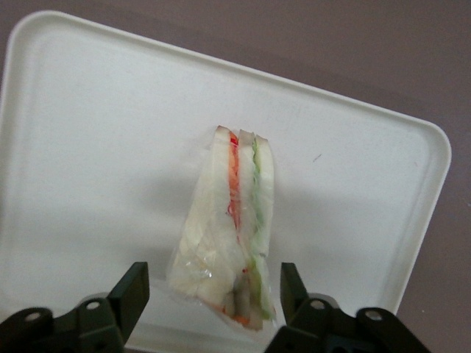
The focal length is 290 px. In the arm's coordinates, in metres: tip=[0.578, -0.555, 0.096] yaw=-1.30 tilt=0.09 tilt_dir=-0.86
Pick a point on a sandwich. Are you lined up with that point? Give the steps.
Sandwich: pixel (232, 229)
Spot straight below the gripper: (215, 244)
Offset right in the image ≈ 0.012 m
Offset up in the image ≈ 0.011 m
Image right, in the arm's axes = (cos(yaw), sin(yaw)) = (cos(-1.30), sin(-1.30)) = (0.267, -0.964)
Image up, in the arm's axes = (-sin(yaw), cos(yaw)) = (0.964, 0.267)
Move = offset right × image right + offset up × image up = 0.012 × (0.267, -0.964) + 0.011 × (0.964, 0.267) = (0.014, -0.009) m
Goal = tip + move = (0.578, -0.555) + (0.014, -0.009) = (0.592, -0.564) m
Distance to move = √(0.014² + (-0.009)²) = 0.017 m
Lined up (within 0.02 m)? 0.017 < 0.02, so yes
